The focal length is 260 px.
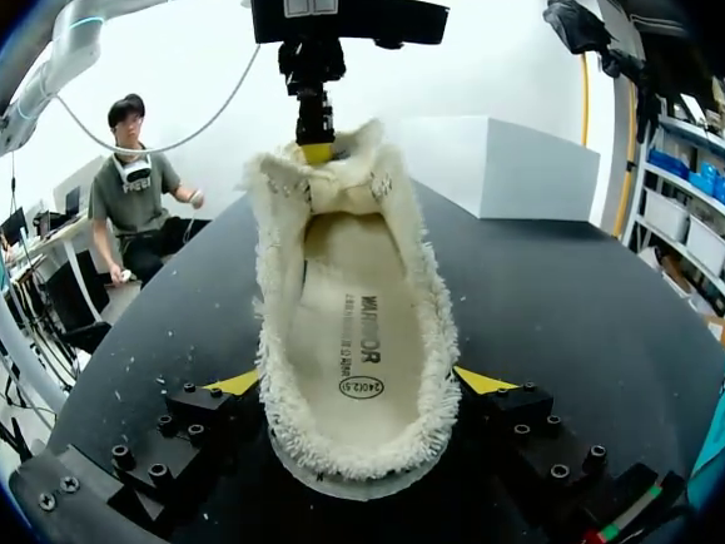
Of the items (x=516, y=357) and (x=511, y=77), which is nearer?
(x=516, y=357)

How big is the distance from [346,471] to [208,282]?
20.4 cm

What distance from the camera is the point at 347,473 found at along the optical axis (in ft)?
0.199

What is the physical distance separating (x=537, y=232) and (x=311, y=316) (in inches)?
12.85

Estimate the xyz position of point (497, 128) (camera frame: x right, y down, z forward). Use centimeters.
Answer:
(17.5, -18.8, 27.6)

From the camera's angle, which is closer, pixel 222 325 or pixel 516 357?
pixel 516 357

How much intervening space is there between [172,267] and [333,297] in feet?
0.718

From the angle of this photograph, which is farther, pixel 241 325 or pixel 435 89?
pixel 435 89

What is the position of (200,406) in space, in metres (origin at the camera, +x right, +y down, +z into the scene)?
(-0.049, 0.041, 0.062)

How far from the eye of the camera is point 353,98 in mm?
1260

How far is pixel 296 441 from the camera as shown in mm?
65

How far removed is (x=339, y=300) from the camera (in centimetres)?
13.9

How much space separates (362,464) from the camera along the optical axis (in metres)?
0.062

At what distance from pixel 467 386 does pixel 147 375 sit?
0.178m

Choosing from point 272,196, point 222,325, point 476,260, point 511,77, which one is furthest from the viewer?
point 511,77

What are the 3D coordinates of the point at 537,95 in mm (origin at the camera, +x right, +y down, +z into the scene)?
(1184, -1209, 1201)

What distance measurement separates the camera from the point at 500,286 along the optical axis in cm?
19.6

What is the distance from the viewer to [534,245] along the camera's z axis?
0.267 metres

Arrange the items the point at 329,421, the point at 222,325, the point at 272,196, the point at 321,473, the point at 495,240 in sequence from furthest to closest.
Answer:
the point at 495,240
the point at 222,325
the point at 272,196
the point at 329,421
the point at 321,473

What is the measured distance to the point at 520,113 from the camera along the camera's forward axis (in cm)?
128.4

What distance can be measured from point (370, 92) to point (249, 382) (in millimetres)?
1567

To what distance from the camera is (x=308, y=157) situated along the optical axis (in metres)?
0.209

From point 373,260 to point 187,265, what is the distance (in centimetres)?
21.2
